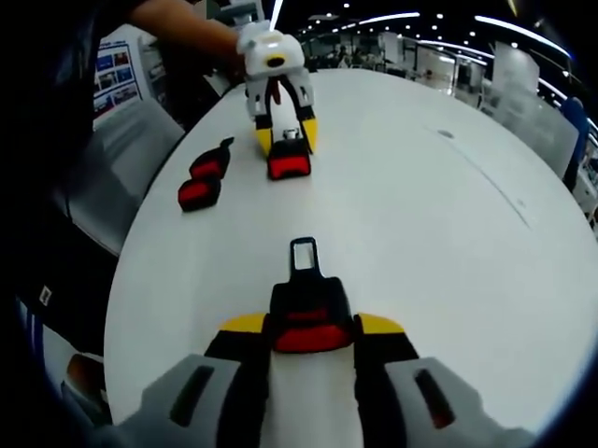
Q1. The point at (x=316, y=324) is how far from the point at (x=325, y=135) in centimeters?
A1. 29.8

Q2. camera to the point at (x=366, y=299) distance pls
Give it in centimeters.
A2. 13.6

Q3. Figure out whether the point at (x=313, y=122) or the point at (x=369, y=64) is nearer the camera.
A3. point at (x=313, y=122)

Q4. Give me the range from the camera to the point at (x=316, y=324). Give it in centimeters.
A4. 10.1

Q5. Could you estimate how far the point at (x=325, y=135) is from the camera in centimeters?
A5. 30.8

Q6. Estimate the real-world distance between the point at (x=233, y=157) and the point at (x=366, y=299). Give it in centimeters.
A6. 28.6

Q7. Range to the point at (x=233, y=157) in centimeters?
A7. 29.5

